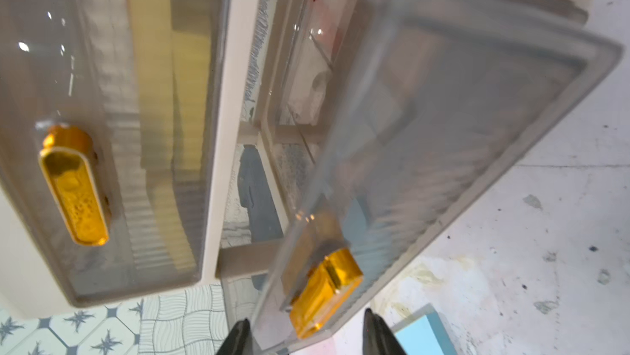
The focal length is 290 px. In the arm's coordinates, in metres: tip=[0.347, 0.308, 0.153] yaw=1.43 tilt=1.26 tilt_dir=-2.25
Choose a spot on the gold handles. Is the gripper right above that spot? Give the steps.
Gold handles: at (75, 185)
Where the gripper would land: (560, 286)
Gap right in the picture ≈ -0.040 m
Gap up in the picture ≈ 0.045 m
Picture right, in the arm's axes = (cos(yaw), sin(yaw)) = (cos(1.43), sin(1.43)) = (0.140, 0.990)
Picture up, in the arm's axes = (-sin(yaw), cos(yaw)) = (-0.990, 0.140)
Move = gap right · picture right + gap up · picture up = -0.040 · (0.140, 0.990) + 0.045 · (-0.990, 0.140) = (-0.050, -0.033) m
New position = tip + move = (0.347, 0.308) + (-0.050, -0.033) = (0.297, 0.275) m
Length of the move = √((-0.050)² + (-0.033)²) = 0.060 m
Lined up (within 0.02 m)? 0.060 ≥ 0.02, so no
